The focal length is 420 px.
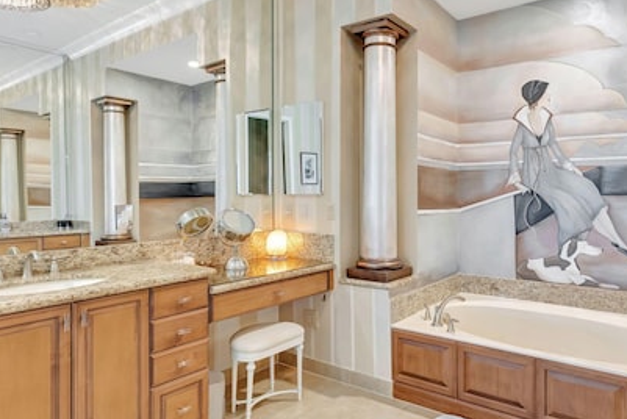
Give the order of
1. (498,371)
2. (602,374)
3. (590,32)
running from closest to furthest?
(602,374), (498,371), (590,32)

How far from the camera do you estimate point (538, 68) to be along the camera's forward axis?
304cm

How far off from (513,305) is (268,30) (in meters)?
2.82

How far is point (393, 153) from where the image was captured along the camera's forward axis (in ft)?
9.38

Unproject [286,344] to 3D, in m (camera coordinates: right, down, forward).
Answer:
(-0.14, 0.84, 2.67)

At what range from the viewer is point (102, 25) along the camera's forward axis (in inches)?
101

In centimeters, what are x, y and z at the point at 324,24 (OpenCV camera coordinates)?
(10, -135, 306)

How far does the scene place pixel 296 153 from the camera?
3252 millimetres

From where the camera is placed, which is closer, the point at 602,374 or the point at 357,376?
the point at 602,374

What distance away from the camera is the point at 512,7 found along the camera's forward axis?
10.3 feet

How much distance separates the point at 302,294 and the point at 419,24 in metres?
2.11

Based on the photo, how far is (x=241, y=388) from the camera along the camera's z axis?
306cm

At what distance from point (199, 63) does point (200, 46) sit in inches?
4.6

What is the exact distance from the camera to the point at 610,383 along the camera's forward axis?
1902 mm

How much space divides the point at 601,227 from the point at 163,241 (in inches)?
119

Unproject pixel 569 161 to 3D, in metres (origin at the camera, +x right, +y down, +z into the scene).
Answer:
(1.94, -0.36, 2.90)

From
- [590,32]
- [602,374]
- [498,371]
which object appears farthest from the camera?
[590,32]

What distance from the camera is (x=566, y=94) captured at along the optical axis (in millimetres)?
2898

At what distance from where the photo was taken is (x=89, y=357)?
77.7 inches

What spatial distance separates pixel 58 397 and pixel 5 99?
4.95 ft

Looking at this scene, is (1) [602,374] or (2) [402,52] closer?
(1) [602,374]

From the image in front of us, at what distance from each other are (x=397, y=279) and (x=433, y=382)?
70 cm

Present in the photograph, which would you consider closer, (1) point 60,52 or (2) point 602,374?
(2) point 602,374
